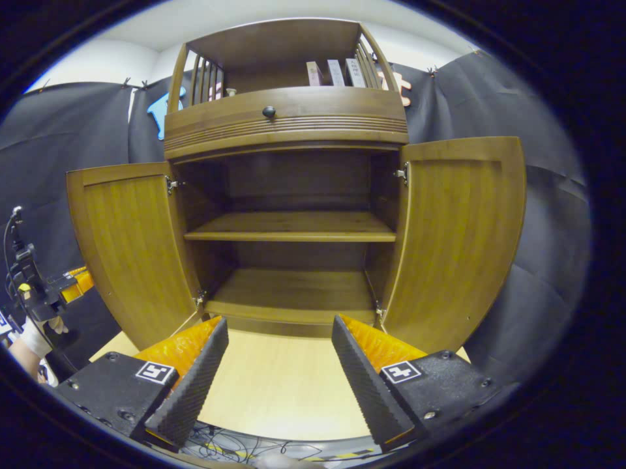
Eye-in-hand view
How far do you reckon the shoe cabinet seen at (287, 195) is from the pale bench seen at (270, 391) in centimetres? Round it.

75 centimeters

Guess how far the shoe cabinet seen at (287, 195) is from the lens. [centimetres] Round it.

80 centimeters

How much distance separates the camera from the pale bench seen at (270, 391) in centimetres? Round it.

35 centimeters

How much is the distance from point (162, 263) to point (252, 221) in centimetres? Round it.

30 centimeters

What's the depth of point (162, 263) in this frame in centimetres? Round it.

40 centimeters

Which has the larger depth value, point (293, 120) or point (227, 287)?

Point (227, 287)

